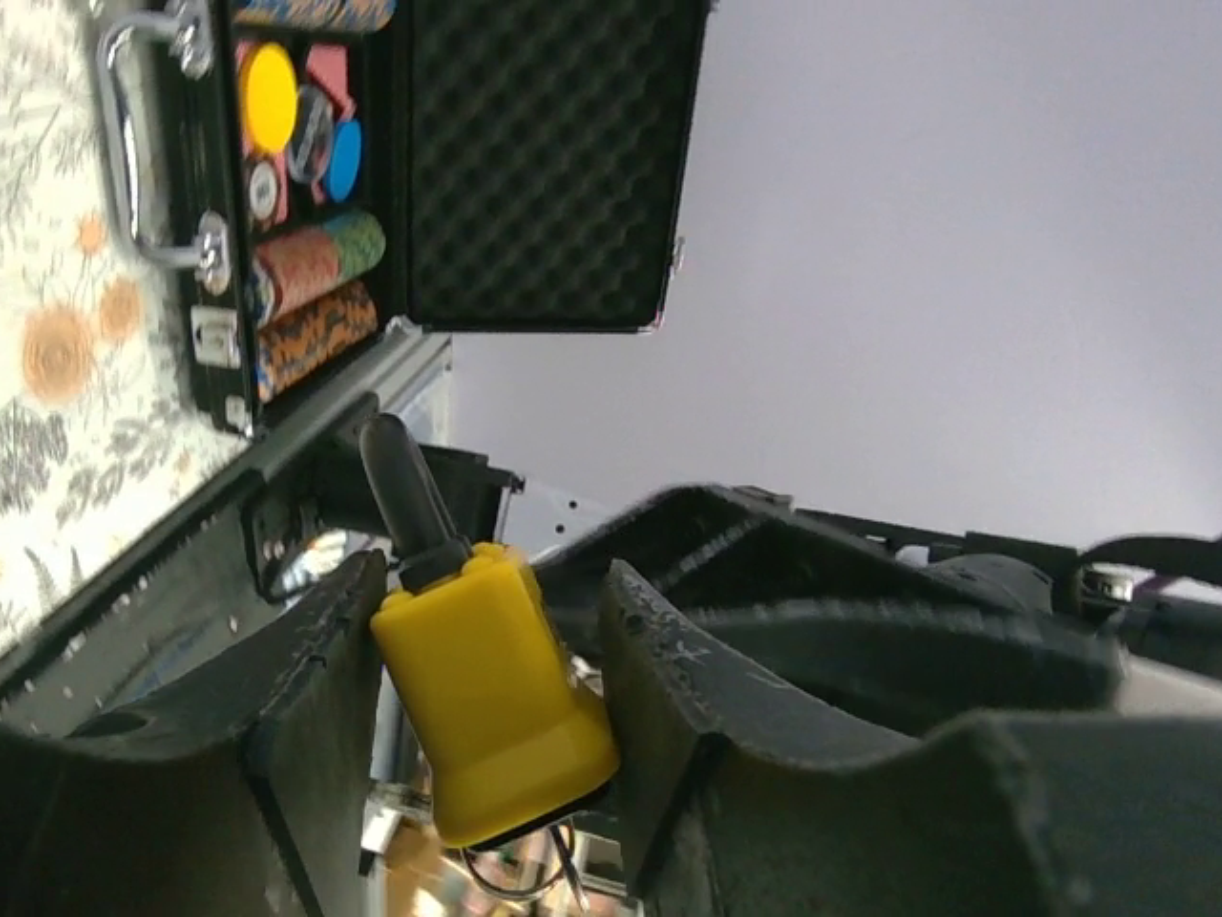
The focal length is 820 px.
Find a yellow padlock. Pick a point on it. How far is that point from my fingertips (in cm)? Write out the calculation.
Where the fingertips would meet: at (490, 571), depth ~ 14.9 cm
Yellow padlock: at (512, 725), depth ~ 11.3 cm
Forward = object depth - fingertip depth = 11.3 - 14.9 = -3.6 cm
Right of the fingertips ~ 0.4 cm
Down from the fingertips ~ 1.7 cm
Total distance = sqrt(forward**2 + right**2 + down**2) = sqrt((-3.6)**2 + 0.4**2 + 1.7**2) = 4.0 cm
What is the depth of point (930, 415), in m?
0.787
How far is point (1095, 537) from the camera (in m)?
0.800
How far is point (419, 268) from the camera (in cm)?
61.7
